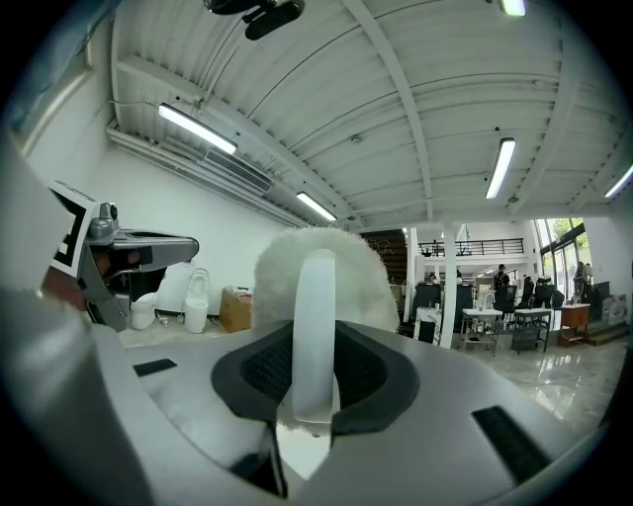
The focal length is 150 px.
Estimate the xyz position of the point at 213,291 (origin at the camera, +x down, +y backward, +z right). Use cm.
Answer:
(90.4, -255.1, -208.5)

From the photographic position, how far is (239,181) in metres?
2.505

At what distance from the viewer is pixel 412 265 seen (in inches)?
140.13

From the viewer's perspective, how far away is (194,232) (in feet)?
7.727

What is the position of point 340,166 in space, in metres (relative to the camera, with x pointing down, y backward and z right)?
(-1.285, -2.222, 0.376)

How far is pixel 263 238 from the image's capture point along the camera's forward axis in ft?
11.504

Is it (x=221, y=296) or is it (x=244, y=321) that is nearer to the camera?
(x=244, y=321)

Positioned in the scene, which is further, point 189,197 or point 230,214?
point 230,214

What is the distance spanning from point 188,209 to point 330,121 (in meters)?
2.839

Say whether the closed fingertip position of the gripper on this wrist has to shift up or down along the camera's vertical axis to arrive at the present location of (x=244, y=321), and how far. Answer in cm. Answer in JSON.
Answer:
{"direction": "down", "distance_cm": 115.9}

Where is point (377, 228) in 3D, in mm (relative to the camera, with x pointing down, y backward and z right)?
(-461, -3812, 1604)

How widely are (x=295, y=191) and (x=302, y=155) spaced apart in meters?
0.964

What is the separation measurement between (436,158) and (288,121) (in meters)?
2.073

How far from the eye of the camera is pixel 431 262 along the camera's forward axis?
6606 millimetres

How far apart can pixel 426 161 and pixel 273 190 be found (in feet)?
9.536

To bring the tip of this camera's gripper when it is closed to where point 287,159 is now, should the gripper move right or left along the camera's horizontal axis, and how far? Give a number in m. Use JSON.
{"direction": "left", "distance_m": 0.437}

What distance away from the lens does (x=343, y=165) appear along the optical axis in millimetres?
2181

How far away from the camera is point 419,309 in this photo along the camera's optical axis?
229.3 centimetres

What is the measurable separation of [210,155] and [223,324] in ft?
9.720

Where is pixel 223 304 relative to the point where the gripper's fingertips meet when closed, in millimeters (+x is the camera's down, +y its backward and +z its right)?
(1099, -2397, -1833)

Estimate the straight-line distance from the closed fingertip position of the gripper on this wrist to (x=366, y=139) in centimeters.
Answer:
219.6

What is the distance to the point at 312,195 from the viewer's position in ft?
10.392

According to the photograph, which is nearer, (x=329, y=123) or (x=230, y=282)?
(x=329, y=123)

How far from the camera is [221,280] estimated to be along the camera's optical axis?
269.9 cm

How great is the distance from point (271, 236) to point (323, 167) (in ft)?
7.102

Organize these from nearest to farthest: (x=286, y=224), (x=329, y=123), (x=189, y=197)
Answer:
1. (x=329, y=123)
2. (x=189, y=197)
3. (x=286, y=224)

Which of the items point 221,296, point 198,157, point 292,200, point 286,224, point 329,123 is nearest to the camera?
point 329,123
